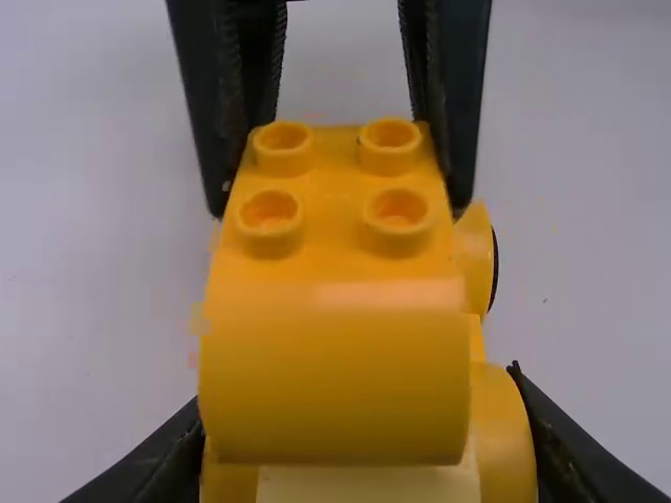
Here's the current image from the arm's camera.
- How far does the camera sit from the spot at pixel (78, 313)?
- 0.118 meters
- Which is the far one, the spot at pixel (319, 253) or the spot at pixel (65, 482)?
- the spot at pixel (65, 482)
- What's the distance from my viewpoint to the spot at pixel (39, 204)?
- 0.145 meters
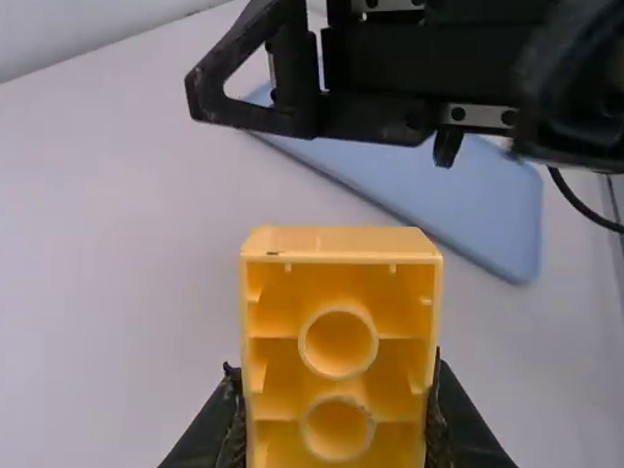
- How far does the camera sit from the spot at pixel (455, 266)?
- 0.490 meters
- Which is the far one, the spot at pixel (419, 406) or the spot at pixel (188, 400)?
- the spot at pixel (188, 400)
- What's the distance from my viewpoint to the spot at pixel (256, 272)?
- 0.074 meters
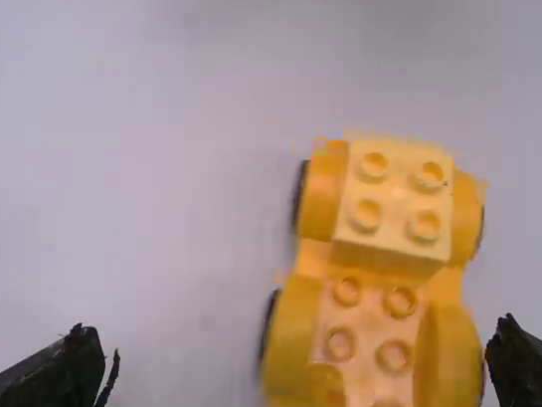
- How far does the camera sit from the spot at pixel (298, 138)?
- 0.169 meters
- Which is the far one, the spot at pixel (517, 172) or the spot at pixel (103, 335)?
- the spot at pixel (517, 172)
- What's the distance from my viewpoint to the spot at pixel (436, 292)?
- 0.117 meters
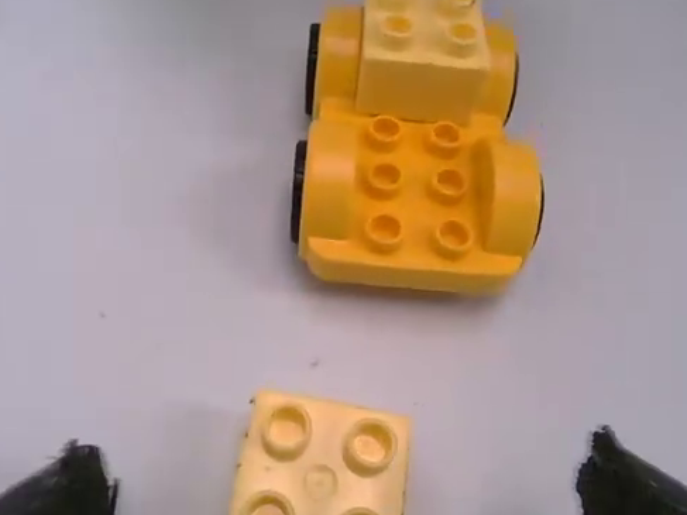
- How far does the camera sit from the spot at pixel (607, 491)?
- 0.086 meters
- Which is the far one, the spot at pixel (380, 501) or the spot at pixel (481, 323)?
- the spot at pixel (481, 323)
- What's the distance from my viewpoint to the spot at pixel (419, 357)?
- 0.139 meters
